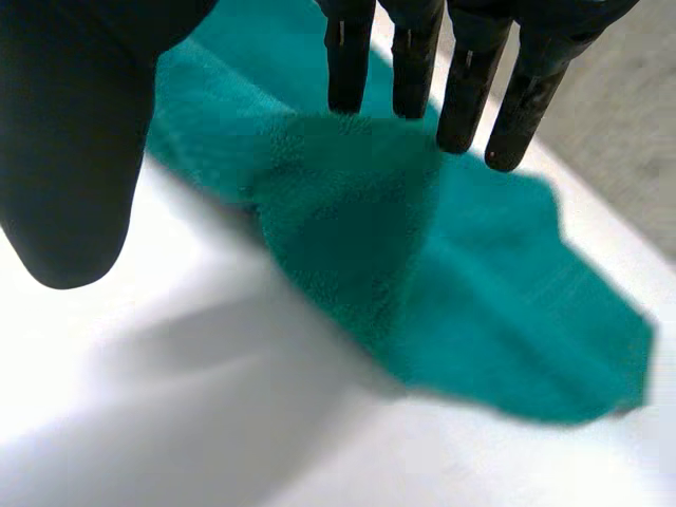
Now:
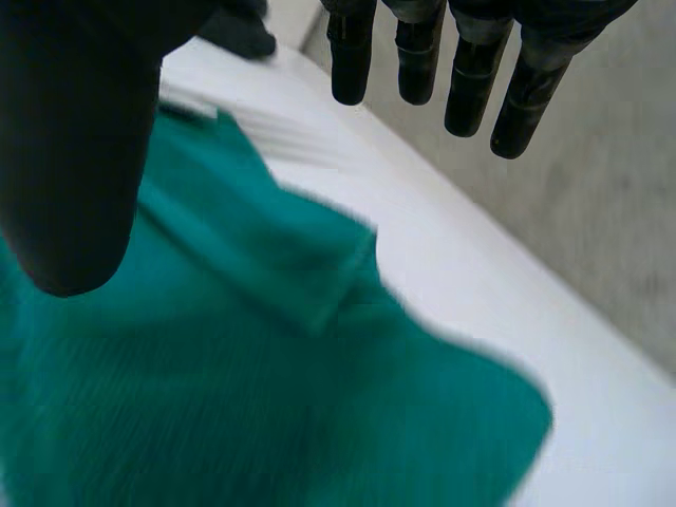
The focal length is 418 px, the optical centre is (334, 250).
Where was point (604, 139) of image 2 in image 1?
[623, 18]
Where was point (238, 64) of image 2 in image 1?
out of view
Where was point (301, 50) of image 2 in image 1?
out of view
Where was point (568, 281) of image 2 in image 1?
[575, 168]
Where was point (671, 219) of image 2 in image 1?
out of view
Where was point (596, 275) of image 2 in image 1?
[601, 160]
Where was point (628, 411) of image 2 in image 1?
[602, 264]
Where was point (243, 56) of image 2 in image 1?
out of view
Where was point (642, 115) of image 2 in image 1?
out of view
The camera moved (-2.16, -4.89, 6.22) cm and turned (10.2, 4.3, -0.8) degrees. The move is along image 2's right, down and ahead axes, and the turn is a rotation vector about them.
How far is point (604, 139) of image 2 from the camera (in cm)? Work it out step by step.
Same point in image 1: (623, 18)
Lens distortion: small
Corrected for the turn = (623, 18) rotated by (-10.2, -4.3, 0.8) degrees = (562, 119)
Disparity in x = 562 - 604 = -42 px
Pixels from centre = 562 - 334 = 228 px
Depth = (focal length * move right - pixels from centre * move ahead) / disparity = (418 * (-2.16) - 228 * 6.22) / (-42) = (-902.88 - 1418.16) / (-42) = -2321.04 / (-42) = 55.3 cm
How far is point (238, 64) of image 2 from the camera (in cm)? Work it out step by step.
Same point in image 1: out of view, so can't triangulate
Depth ≈ 54.5 cm
